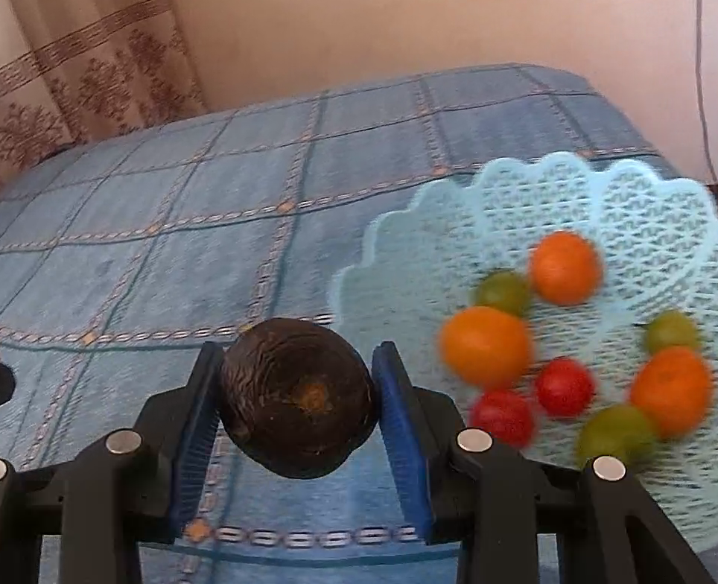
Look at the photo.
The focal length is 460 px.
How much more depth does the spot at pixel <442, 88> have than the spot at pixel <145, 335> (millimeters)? approximately 199 millimeters
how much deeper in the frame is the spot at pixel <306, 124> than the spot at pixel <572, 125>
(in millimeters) approximately 123 millimeters
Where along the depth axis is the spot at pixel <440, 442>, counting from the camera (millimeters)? approximately 84 millimeters
